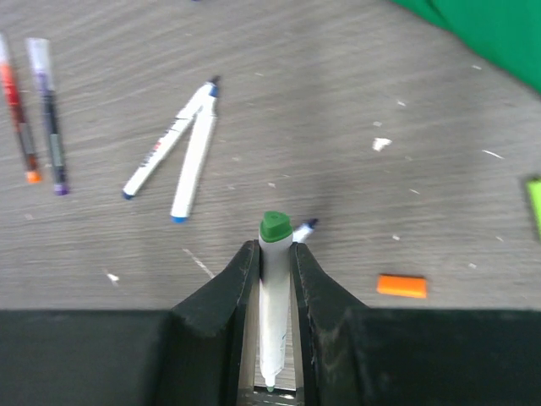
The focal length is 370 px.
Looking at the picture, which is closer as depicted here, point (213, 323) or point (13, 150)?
point (213, 323)

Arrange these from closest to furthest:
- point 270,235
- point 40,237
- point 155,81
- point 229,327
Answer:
1. point 229,327
2. point 270,235
3. point 155,81
4. point 40,237

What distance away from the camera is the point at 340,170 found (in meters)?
0.248

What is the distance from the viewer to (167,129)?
296 mm

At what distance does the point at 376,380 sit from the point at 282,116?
0.783 ft

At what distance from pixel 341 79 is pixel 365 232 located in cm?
10.2

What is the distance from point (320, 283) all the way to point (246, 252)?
38mm

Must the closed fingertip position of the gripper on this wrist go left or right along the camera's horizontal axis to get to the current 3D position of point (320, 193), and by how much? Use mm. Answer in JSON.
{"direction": "right", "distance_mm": 34}

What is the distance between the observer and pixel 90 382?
3.0 cm

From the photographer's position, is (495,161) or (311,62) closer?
(495,161)

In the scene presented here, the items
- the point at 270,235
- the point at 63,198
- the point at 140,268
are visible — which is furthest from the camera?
the point at 63,198

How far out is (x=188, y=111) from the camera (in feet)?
0.912

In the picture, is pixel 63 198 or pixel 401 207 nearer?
pixel 401 207

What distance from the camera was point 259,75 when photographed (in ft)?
0.844

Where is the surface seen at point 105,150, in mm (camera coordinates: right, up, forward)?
(-147, 46, 329)

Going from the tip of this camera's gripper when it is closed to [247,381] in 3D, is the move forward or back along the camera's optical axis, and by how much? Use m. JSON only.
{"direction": "back", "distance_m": 0.063}

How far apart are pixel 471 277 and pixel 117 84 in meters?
0.305

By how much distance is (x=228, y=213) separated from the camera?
290 millimetres

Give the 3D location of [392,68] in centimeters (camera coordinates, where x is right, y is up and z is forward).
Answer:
(7.5, 8.2, 22.2)

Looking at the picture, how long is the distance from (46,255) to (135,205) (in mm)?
145

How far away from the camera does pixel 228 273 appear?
106mm

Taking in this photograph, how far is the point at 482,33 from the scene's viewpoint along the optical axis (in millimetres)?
189

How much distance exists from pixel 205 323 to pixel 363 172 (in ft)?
0.629

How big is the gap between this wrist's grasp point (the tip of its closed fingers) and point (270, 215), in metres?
0.018

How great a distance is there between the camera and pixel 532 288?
214 mm

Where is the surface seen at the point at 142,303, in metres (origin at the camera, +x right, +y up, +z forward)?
(-0.121, -0.095, 0.348)

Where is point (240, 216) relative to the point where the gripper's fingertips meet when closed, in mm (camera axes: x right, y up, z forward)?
(-25, 10, 137)
